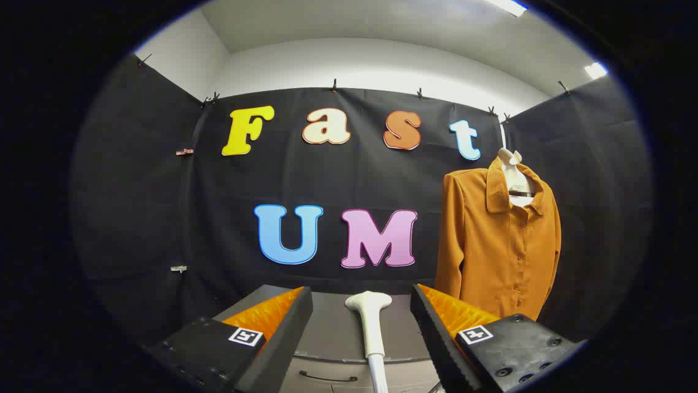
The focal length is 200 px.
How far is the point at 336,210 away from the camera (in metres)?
0.96

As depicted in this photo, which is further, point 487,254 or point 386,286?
point 386,286

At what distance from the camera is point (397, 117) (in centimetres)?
104.6

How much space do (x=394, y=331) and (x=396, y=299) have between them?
0.18 meters

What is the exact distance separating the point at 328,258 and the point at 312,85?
3.755ft

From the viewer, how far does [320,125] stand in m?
1.01

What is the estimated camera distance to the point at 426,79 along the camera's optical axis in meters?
1.12

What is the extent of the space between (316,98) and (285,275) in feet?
3.64

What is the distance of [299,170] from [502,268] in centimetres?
94.6

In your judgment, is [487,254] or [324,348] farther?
[487,254]

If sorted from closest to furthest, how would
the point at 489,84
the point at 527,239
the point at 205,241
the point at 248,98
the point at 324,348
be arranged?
1. the point at 324,348
2. the point at 527,239
3. the point at 205,241
4. the point at 248,98
5. the point at 489,84

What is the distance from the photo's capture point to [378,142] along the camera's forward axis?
102.1 centimetres

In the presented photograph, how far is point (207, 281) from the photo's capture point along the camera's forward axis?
2.807 feet

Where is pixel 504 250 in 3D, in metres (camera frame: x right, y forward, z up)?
(0.393, 0.382, -0.154)

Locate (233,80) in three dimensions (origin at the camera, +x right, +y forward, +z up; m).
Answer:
(-0.869, 1.061, 0.989)

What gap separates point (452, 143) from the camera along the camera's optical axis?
1054 millimetres

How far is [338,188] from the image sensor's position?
3.209ft

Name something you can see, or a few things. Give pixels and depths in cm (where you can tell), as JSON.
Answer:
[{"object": "white garment steamer", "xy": [370, 323], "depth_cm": 33.4}, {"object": "orange button-up shirt", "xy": [497, 246], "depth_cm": 38.7}, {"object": "white hanger", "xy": [514, 170]}, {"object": "grey table", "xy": [327, 331], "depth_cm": 34.0}]
